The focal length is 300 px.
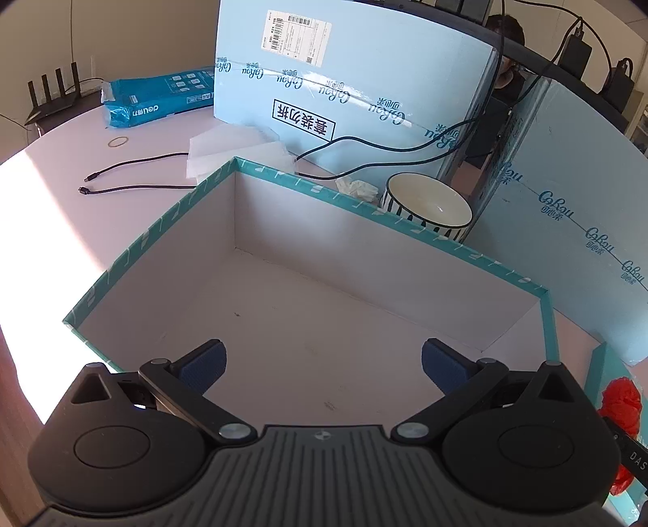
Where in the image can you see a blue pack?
(158, 99)

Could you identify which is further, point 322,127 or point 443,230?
point 322,127

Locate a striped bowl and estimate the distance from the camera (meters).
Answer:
(427, 207), 0.372 meters

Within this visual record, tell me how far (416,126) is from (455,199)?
106 mm

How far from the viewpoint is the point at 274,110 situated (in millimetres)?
460

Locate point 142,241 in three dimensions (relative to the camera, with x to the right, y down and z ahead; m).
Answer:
(-0.118, -0.020, 0.174)

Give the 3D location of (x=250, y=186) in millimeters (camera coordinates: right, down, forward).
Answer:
(-65, -77, 261)

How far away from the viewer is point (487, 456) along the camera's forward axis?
47mm

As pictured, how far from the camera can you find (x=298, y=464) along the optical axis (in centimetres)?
5.0

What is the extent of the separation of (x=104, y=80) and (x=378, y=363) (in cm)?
190.3

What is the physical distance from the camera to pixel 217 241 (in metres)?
0.284

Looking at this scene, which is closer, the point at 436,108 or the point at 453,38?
the point at 453,38

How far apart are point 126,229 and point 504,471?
0.408 meters

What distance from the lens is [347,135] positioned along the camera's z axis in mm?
413

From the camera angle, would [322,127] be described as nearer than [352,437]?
No

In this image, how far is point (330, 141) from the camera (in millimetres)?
436

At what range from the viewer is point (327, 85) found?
1.243 ft

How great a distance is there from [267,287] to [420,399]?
188 mm

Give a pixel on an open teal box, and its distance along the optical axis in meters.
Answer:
(403, 223), 0.232 meters

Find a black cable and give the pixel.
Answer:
(137, 187)

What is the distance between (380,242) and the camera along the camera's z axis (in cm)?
25.3
